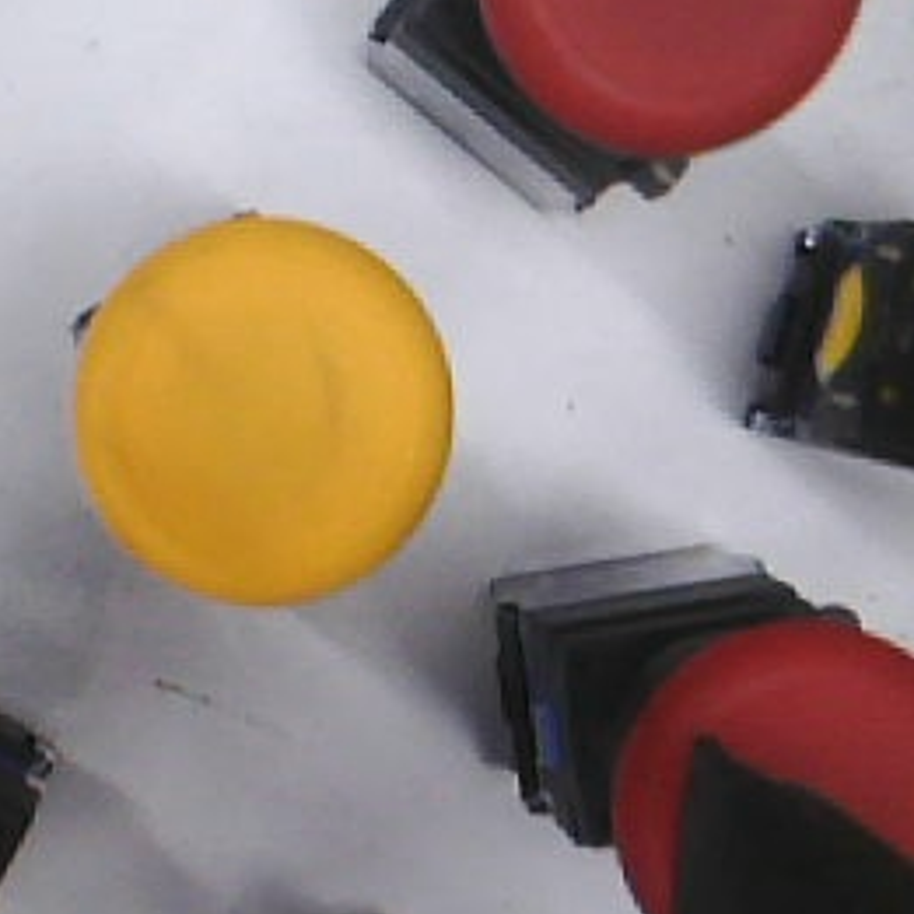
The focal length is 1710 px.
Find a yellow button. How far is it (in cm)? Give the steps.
Position in the image: (264, 404)
Edge pixels: (262, 218), (262, 604)
Size in the image = 604 - 218 = 386 px
Physical size ~ 3.8 cm
Distance = focal length * physical size / size in the image = 1710 * 3.8 / 386 = 16.8 cm
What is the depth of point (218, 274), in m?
0.167
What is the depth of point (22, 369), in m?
0.241
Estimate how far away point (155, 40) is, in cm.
23.7
